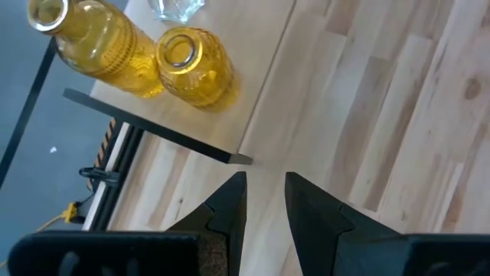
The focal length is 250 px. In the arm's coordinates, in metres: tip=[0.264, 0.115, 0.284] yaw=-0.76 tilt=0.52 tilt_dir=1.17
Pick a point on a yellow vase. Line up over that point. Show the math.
Yellow vase: at (200, 77)
Where the gripper would land: (289, 176)
Gap right in the image ≈ -0.060 m
Gap up in the image ≈ 0.079 m
Image right, in the arm's axes = (cos(yaw), sin(yaw)) = (cos(-0.76), sin(-0.76)) = (0.725, -0.689)
Image up, in the arm's axes = (-sin(yaw), cos(yaw)) = (0.689, 0.725)
Move = gap right · image right + gap up · image up = -0.060 · (0.725, -0.689) + 0.079 · (0.689, 0.725) = (0.011, 0.099) m
New position = tip + move = (0.264, 0.115) + (0.011, 0.099) = (0.275, 0.214) m
Distance to move = √(0.011² + 0.099²) = 0.100 m
Lined up before the move (within 0.02 m)? 0.100 ≥ 0.02, so no
